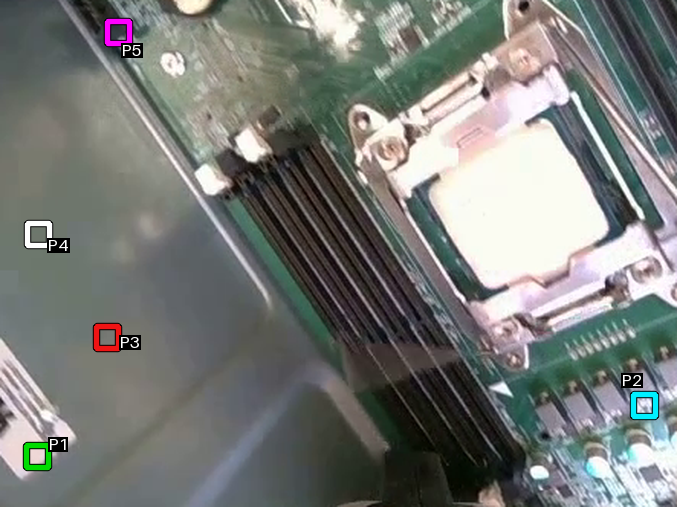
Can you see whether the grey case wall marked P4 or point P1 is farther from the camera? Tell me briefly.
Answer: Looks like the grey case wall marked P4.
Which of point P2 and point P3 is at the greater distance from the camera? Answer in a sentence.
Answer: Point P2 is farther.
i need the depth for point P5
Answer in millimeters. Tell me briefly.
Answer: Around 211mm.
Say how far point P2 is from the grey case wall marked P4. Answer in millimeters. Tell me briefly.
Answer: roughly 188mm
